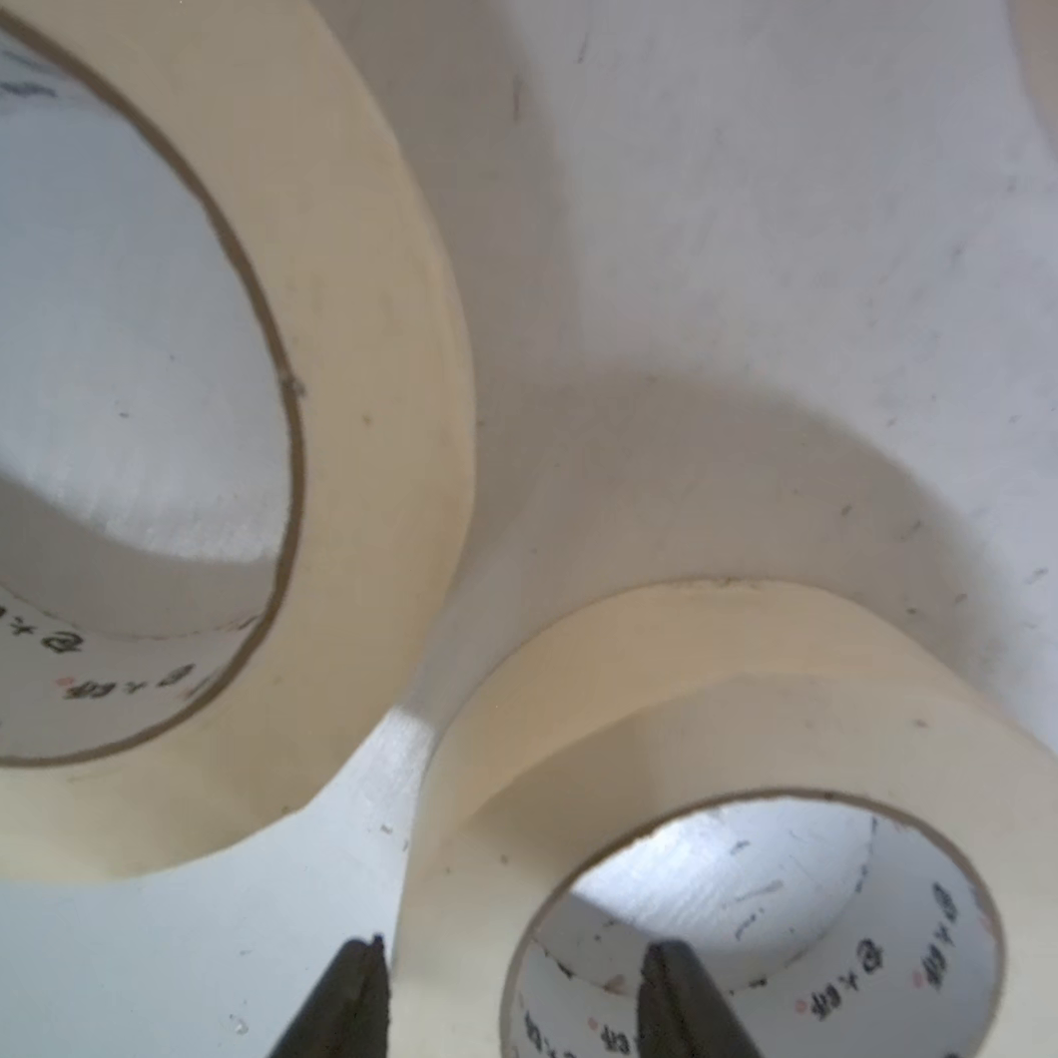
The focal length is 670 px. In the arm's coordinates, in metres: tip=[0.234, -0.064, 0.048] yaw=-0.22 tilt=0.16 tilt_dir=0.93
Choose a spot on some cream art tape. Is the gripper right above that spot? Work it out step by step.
Cream art tape: at (711, 721)
Spot straight below the gripper: (516, 954)
Offset right in the picture ~ 0.025 m
Offset up in the picture ~ 0.036 m
Picture right, in the arm's axes = (cos(yaw), sin(yaw)) = (cos(-0.22), sin(-0.22)) = (0.976, -0.218)
Picture up, in the arm's axes = (-sin(yaw), cos(yaw)) = (0.218, 0.976)
Move = offset right * picture right + offset up * picture up = 0.025 * (0.976, -0.218) + 0.036 * (0.218, 0.976) = (0.032, 0.030) m
New position = tip + move = (0.234, -0.064) + (0.032, 0.030) = (0.266, -0.034) m
Length of the move = sqrt(0.032**2 + 0.030**2) = 0.044 m
Lined up (within 0.02 m)? 0.044 >= 0.02, so no
